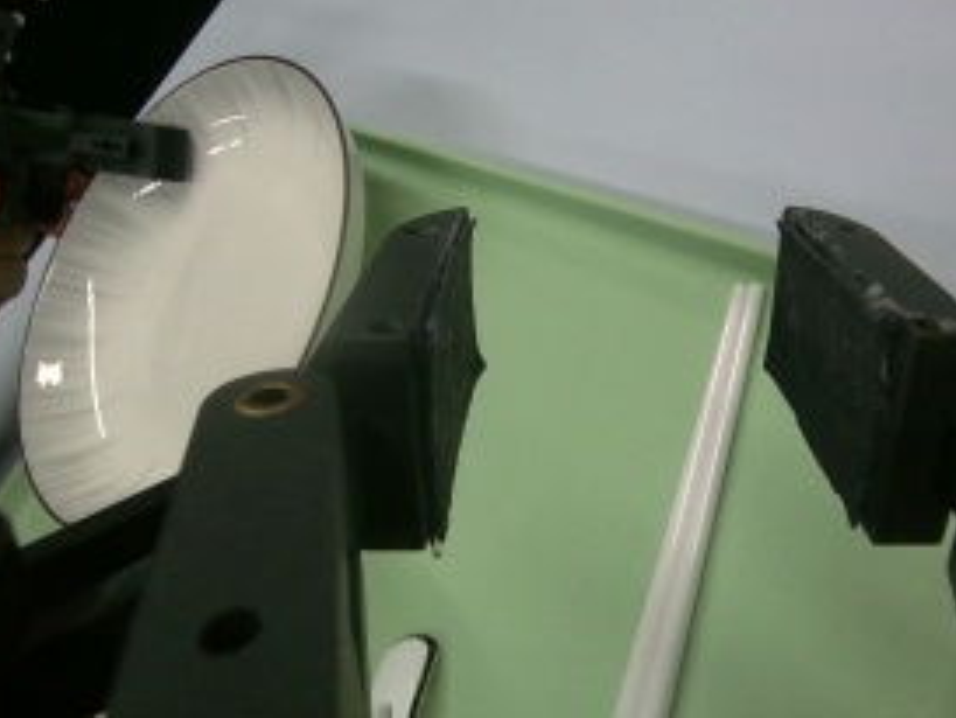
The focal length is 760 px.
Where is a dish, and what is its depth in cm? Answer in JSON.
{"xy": [201, 274], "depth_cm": 32.0}
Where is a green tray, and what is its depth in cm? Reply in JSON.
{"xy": [824, 639], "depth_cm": 14.6}
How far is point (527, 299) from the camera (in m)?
0.233
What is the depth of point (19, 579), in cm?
6.1
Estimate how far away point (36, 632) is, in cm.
6.3
